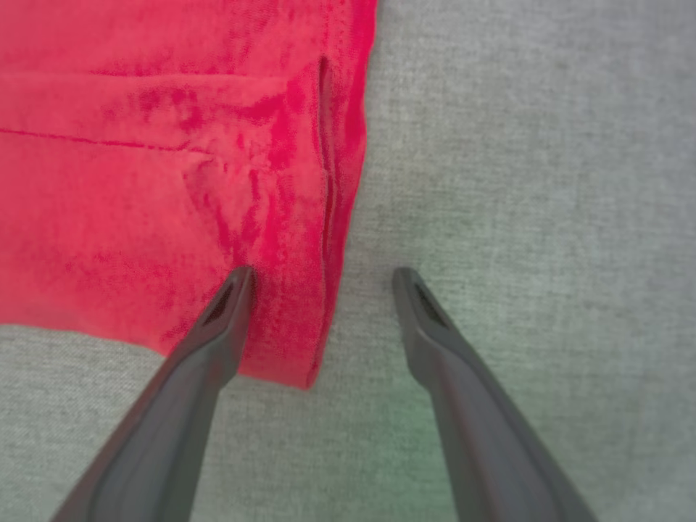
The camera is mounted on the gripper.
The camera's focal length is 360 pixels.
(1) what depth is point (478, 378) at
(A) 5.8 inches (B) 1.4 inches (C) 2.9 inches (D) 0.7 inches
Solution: C
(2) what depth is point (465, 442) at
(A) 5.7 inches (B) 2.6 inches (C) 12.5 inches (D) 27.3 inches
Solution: B
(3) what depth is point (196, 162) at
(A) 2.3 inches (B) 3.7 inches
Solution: B
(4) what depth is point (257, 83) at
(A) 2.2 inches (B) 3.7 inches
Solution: B
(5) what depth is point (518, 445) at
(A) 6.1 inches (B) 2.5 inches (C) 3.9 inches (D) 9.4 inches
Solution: B
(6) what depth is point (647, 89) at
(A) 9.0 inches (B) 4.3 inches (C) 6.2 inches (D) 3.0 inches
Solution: B
